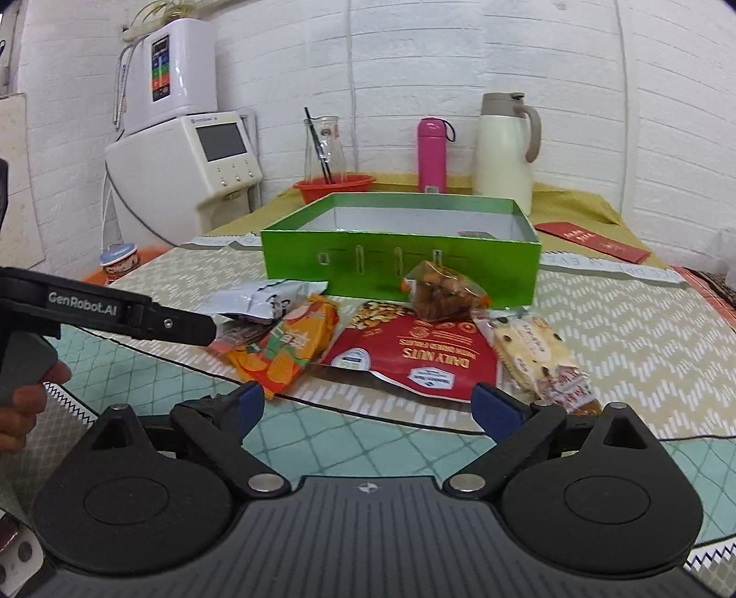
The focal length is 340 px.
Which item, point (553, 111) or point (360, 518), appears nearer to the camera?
point (360, 518)

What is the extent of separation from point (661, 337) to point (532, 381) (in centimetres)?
18.1

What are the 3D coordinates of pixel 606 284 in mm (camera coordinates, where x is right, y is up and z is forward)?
(287, 19, 344)

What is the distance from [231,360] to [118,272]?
66.6 cm

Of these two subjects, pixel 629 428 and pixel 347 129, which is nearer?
pixel 629 428

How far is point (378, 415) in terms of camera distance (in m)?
0.20

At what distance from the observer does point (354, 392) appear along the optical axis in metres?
0.23

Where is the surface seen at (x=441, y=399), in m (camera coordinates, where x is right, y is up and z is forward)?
(0.046, -0.064, 0.213)

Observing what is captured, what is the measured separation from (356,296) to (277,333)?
4.22 inches

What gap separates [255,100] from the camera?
799 mm

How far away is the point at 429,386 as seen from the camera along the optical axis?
0.714 feet

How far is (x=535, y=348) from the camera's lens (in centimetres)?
22.6

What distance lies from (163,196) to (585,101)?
1046mm

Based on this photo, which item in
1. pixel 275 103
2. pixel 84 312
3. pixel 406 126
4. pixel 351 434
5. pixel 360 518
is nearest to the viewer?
pixel 360 518

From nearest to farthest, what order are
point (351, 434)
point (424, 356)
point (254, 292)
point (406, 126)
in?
point (351, 434) < point (424, 356) < point (254, 292) < point (406, 126)

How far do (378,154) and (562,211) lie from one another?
1.482 feet

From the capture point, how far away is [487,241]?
0.28m

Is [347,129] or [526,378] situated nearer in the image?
[526,378]

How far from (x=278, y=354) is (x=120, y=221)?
0.96 metres

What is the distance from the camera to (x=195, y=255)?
516 mm

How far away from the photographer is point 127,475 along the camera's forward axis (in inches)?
1.88

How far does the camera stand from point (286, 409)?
0.692 ft

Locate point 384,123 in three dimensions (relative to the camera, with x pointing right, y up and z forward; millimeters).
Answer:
(35, 418, 744)
